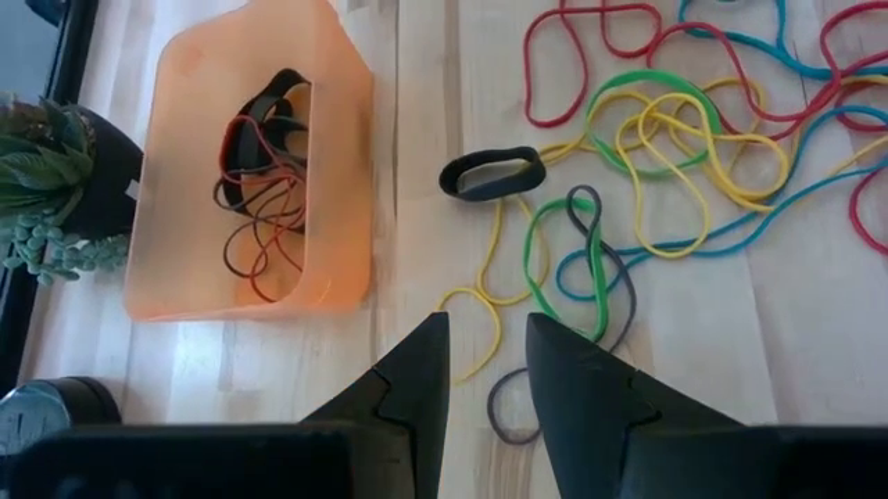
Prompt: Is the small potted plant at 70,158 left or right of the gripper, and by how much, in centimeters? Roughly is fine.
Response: left: 26 centimeters

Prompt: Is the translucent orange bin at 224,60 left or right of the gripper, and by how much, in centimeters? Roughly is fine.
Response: left: 16 centimeters

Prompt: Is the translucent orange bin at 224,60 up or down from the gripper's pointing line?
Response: up

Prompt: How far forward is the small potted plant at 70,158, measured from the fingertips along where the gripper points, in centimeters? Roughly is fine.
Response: 19 centimeters

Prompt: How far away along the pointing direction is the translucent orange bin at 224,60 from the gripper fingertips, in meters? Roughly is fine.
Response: 0.23 meters

